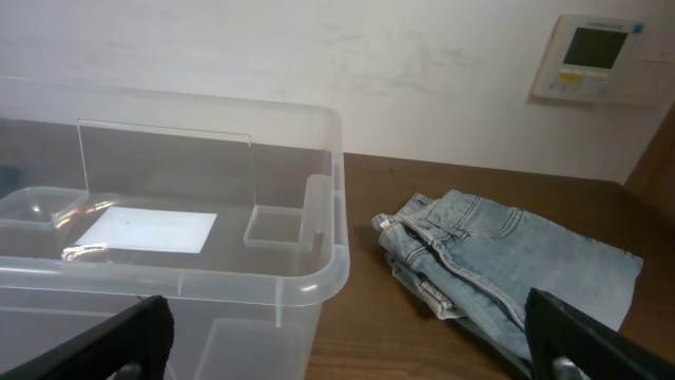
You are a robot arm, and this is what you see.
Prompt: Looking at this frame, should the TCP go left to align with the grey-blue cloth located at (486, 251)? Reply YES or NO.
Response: NO

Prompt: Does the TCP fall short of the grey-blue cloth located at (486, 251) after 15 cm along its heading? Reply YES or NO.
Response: YES

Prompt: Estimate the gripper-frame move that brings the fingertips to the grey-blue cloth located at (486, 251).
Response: right by 15.7 cm, down by 13.6 cm, forward by 22.6 cm

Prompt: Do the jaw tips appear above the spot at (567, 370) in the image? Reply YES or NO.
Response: YES

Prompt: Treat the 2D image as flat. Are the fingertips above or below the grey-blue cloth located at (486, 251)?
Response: below

